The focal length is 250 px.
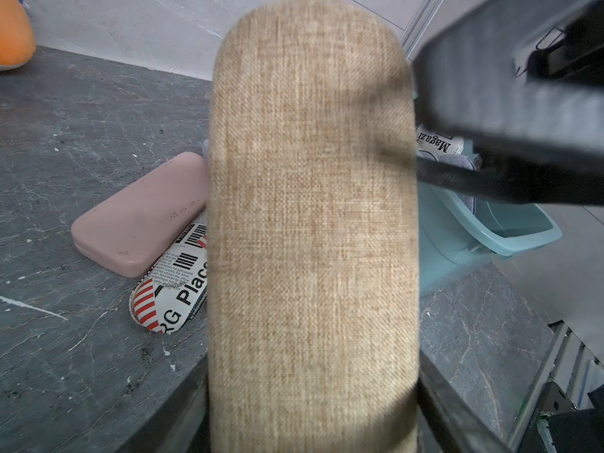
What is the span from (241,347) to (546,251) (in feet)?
2.334

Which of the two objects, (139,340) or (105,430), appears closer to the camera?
(105,430)

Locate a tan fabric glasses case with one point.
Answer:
(312,235)

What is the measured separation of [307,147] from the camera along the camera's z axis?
0.213ft

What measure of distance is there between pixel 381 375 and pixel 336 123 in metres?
0.063

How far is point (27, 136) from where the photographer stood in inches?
11.71

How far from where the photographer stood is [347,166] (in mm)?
65

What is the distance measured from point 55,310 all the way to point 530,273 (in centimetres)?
79.4

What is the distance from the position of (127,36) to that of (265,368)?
0.601m

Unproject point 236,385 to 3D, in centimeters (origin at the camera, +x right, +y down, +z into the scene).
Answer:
(-1.7, 4.0, 7.1)

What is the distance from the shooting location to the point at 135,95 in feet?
1.349

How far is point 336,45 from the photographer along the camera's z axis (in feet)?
0.218

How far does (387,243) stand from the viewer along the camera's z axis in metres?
0.067

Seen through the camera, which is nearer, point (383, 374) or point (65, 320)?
point (383, 374)

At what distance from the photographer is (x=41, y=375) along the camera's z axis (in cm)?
19.4

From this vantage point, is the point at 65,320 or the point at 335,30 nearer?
the point at 335,30

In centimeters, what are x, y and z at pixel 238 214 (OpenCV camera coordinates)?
(-1.6, -0.3, 6.7)

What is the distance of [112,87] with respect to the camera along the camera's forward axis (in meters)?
0.400
